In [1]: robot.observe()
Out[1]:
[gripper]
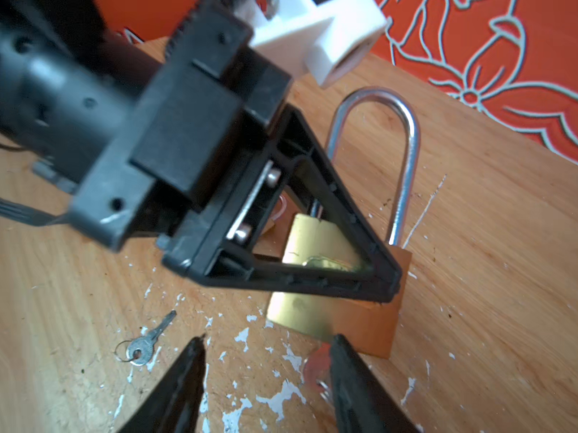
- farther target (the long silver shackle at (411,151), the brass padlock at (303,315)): The long silver shackle.
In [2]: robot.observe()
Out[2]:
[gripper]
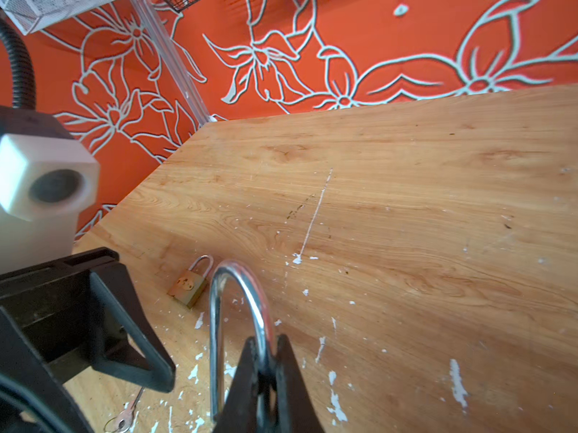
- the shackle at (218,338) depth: 0.12 m.
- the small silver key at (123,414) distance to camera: 0.25 m.
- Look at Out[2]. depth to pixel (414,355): 0.21 m.
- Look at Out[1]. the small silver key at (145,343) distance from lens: 0.19 m.
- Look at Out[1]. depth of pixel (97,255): 0.22 m.
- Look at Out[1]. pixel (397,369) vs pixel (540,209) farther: Pixel (540,209).
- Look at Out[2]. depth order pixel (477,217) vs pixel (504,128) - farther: Pixel (504,128).
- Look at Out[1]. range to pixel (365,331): 0.11 m.
